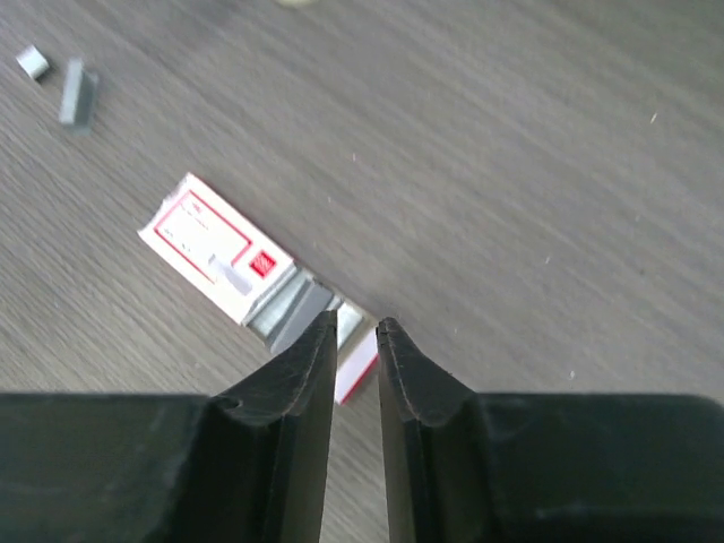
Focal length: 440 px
[request] State whether the white-and-red packet seen at 216,242 appears left or right of the gripper. Tell me briefly.
[reply] Measured against the claw, the white-and-red packet seen at 216,242 lies left.
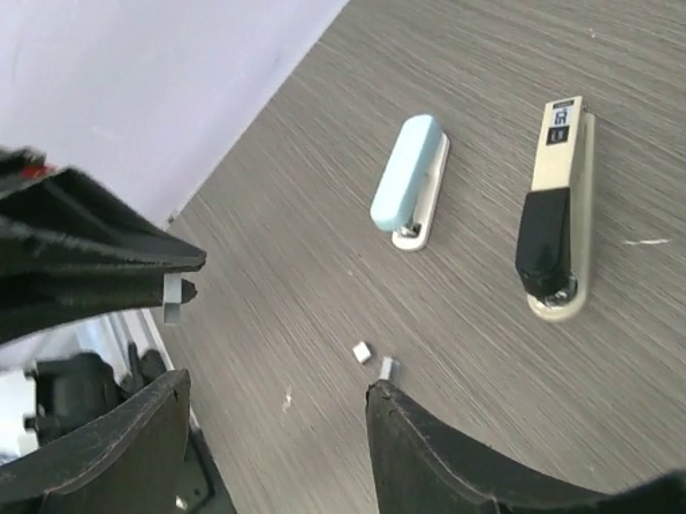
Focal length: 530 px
[request] State whether the black-and-cream stapler seen at 556,202 appears left or right of the gripper. Tell me briefly.
[reply] Measured against the claw, the black-and-cream stapler seen at 556,202 lies right.
